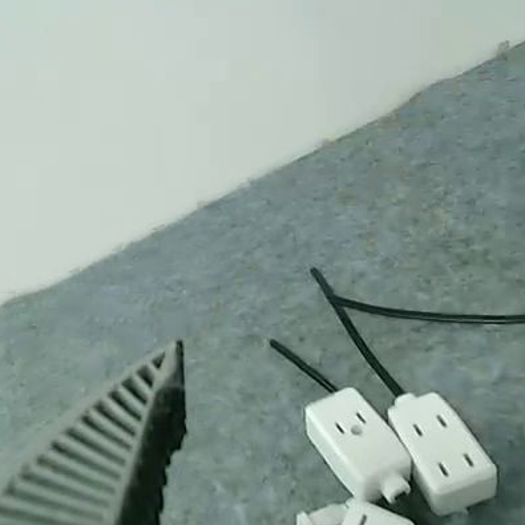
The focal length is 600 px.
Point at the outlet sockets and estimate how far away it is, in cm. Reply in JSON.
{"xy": [356, 440], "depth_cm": 27.3}
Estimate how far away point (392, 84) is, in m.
0.544
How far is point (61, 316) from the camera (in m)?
0.462
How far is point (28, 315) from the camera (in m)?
0.478
